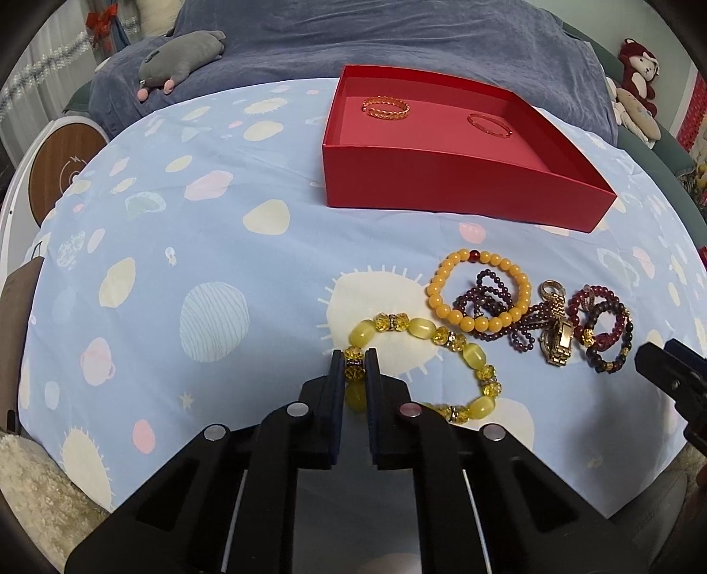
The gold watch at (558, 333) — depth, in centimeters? 12.1cm
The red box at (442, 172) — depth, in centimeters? 14.8cm
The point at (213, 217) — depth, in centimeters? 17.7cm
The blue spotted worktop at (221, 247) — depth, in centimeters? 16.2cm
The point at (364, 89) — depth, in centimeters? 29.0cm
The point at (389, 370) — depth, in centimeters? 12.4cm
